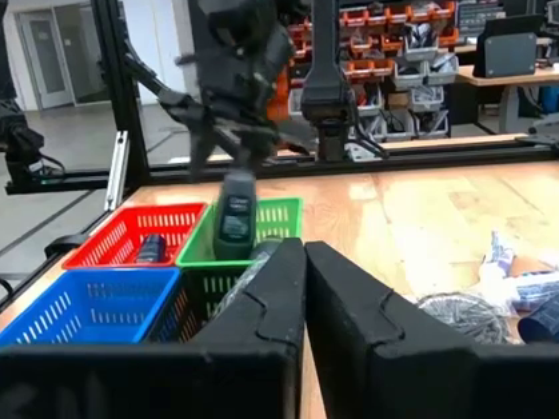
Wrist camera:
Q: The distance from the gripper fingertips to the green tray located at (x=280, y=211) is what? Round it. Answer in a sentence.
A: Distance from the claw tips to the green tray located at (x=280, y=211) is estimated at 41 cm.
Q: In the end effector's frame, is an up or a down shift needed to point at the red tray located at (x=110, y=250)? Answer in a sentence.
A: In the tool frame, pointing straight at the red tray located at (x=110, y=250) requires the gripper to move down.
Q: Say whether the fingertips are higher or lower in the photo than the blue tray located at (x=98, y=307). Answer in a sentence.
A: The fingertips are higher in the photo.
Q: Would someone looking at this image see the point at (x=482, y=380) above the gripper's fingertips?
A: No.
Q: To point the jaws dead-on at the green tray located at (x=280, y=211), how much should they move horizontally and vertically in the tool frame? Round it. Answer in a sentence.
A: To center the green tray located at (x=280, y=211) on the tool axis, the gripper moves 1 cm right and 16 cm down.
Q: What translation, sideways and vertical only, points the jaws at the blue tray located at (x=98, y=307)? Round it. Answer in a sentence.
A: Lining the jaws up with the blue tray located at (x=98, y=307) requires a translation of 16 cm left and 20 cm down.
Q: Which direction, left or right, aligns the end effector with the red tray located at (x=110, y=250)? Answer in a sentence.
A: With the gripper as reference, the red tray located at (x=110, y=250) sits to the left.
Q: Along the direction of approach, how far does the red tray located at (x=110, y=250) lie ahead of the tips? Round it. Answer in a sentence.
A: The forward distance from the fingertips along the gripper's pointing direction to the red tray located at (x=110, y=250) is 34 cm.
